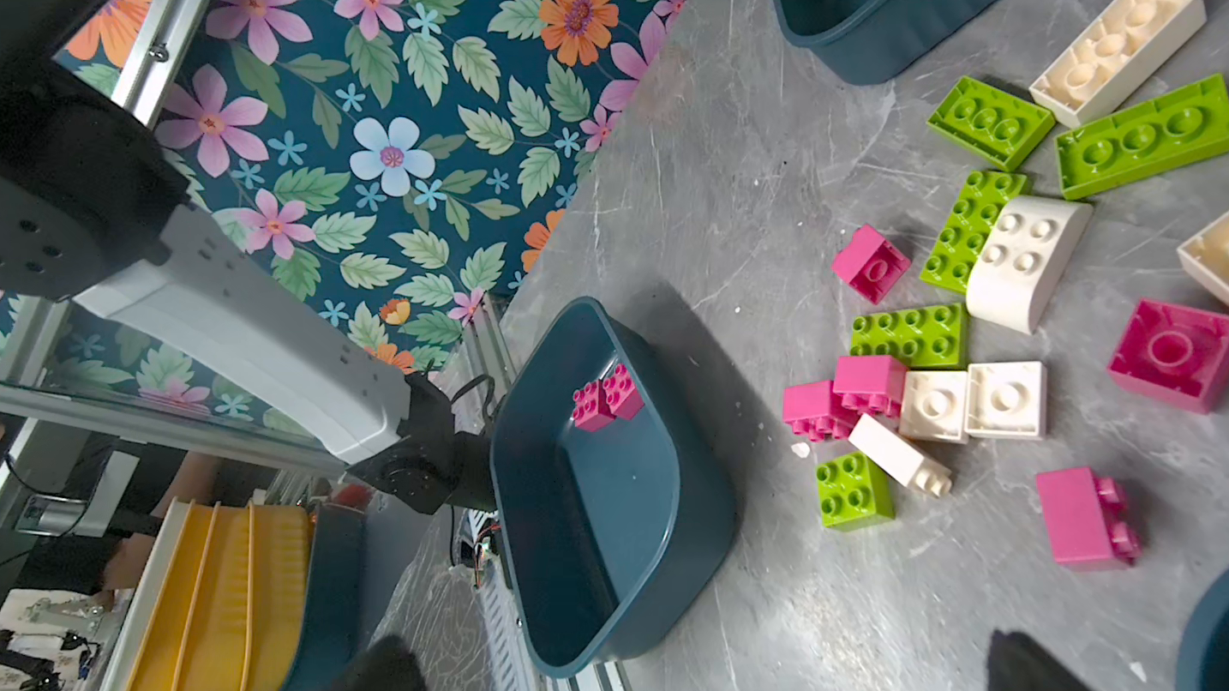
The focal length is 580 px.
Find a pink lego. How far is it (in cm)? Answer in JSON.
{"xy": [1182, 345], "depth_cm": 22.4}
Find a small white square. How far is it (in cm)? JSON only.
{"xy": [1004, 385], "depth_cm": 26.6}
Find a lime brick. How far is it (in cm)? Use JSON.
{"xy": [1176, 128], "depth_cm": 25.5}
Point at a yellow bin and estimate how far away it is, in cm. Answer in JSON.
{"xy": [222, 635], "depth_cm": 63.1}
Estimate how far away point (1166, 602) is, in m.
0.212
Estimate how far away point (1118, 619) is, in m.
0.220
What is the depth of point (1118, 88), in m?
0.271
